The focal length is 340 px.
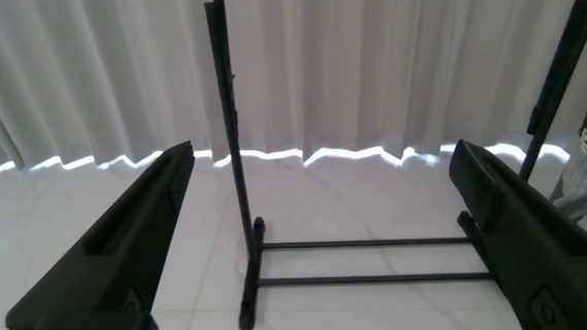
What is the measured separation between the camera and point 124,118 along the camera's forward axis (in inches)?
58.83

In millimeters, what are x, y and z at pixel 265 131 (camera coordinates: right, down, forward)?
(-124, -152, 1542)

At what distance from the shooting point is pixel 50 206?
1.329 meters

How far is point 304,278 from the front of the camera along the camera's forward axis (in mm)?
977

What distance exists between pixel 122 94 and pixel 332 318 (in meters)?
1.247

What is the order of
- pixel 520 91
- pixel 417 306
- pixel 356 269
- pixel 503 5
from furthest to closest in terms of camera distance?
pixel 520 91
pixel 503 5
pixel 356 269
pixel 417 306

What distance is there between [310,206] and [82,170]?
42.38 inches

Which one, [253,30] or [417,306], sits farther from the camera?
[253,30]

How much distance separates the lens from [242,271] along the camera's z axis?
102.1cm

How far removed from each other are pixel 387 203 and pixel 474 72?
25.67 inches

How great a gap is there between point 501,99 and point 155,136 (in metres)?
1.566

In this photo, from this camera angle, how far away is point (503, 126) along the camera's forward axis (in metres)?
1.490

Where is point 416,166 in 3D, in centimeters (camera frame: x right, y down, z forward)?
(55.0, 0.5, 147.5)

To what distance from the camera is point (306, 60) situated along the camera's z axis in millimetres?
1340

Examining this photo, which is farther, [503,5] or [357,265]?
[503,5]

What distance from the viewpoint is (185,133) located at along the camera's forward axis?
1.566 m

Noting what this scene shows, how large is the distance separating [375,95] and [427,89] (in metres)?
0.212

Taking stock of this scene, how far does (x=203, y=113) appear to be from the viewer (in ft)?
4.782

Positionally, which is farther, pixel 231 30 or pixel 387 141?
pixel 387 141

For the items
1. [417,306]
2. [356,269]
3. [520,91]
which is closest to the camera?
[417,306]

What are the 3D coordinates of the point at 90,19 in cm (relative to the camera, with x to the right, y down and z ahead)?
(-77.0, -55.5, 125.6)

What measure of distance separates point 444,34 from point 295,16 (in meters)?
0.573

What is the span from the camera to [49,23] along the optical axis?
125.9cm
